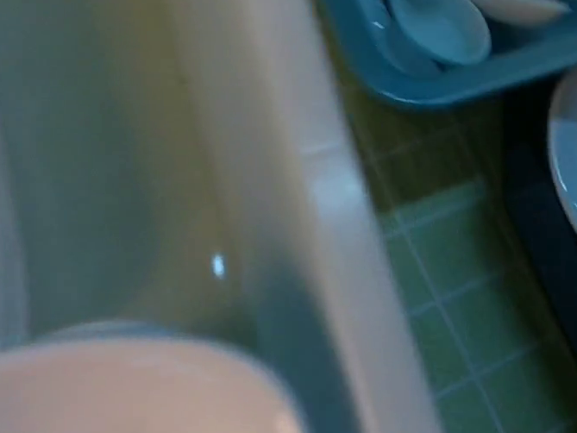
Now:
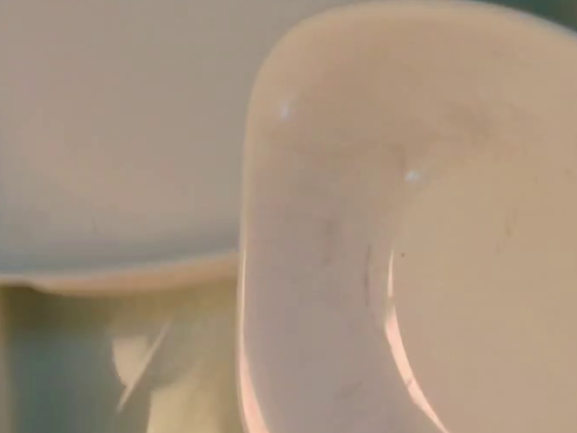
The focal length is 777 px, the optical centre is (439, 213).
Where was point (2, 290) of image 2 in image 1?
out of view
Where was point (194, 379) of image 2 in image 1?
out of view
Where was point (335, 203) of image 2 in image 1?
out of view
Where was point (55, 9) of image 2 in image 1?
out of view
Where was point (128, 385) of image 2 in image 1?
out of view
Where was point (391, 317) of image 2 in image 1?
out of view
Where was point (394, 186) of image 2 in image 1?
out of view
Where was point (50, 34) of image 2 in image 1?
out of view
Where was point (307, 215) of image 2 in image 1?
out of view
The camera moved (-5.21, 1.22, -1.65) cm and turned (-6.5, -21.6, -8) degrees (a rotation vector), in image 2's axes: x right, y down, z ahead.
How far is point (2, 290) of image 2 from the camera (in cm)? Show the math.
Match in image 1: out of view, so can't triangulate
Depth ≈ 38.2 cm
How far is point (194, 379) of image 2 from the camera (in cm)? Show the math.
Match in image 1: out of view, so can't triangulate
Depth ≈ 38.2 cm
